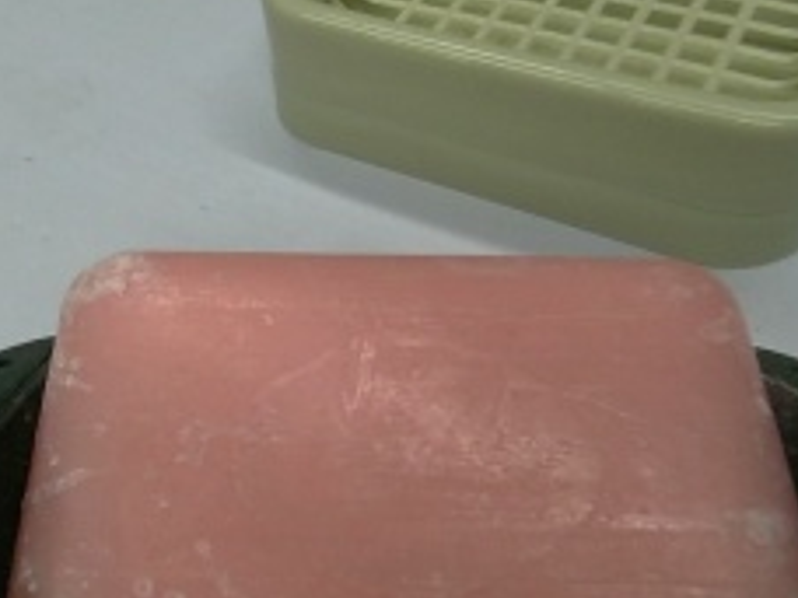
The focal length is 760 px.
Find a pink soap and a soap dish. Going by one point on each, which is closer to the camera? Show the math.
Pink soap: at (414, 547), depth ~ 6.5 cm
Soap dish: at (628, 82), depth ~ 13.2 cm
Comparison: 6.5 < 13.2
Closer: pink soap
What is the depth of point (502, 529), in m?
0.066
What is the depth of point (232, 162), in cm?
18.2
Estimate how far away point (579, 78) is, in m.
0.134
